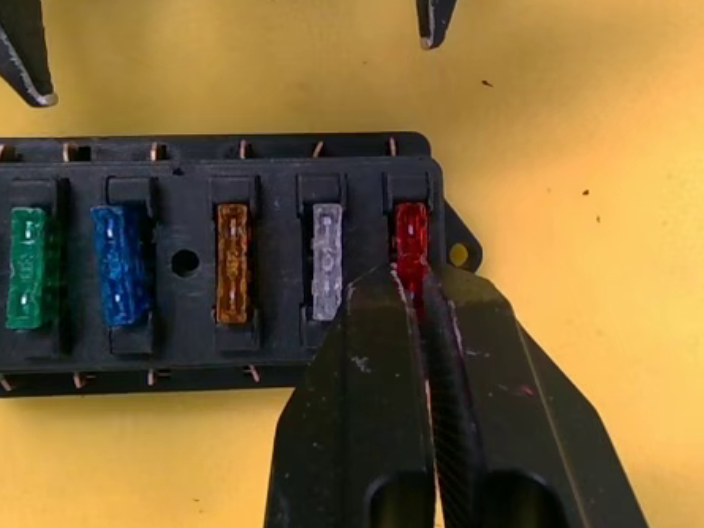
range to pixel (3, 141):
4.9 inches
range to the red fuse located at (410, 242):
4.4 inches
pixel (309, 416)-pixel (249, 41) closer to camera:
pixel (309, 416)
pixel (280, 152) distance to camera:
5.1 inches
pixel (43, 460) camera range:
5.3 inches
